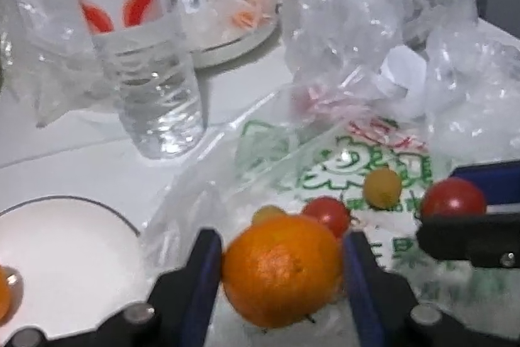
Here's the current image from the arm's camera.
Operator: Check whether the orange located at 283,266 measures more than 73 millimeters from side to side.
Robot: no
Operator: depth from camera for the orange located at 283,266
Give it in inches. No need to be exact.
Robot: 4 inches
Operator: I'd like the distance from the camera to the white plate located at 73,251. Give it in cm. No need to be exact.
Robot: 21 centimeters
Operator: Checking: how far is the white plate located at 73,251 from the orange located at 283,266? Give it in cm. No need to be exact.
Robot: 17 centimeters
